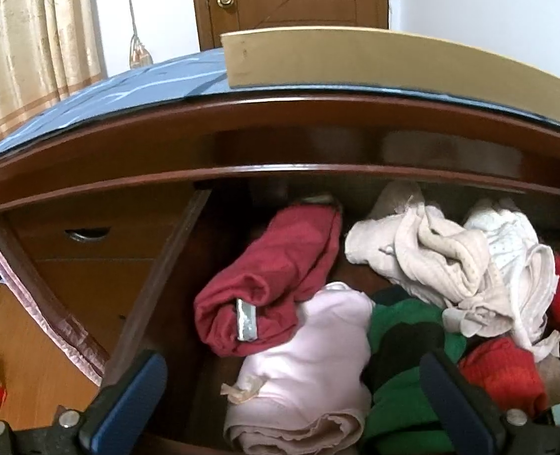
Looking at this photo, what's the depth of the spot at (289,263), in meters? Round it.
That's 0.17 m.
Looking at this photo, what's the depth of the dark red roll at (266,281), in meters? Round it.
That's 0.15 m.
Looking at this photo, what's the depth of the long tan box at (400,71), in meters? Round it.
That's 0.14 m.
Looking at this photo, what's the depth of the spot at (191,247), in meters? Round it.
That's 0.17 m.
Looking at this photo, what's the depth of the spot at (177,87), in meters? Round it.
That's 0.18 m.
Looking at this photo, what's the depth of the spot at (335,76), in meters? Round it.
That's 0.15 m.
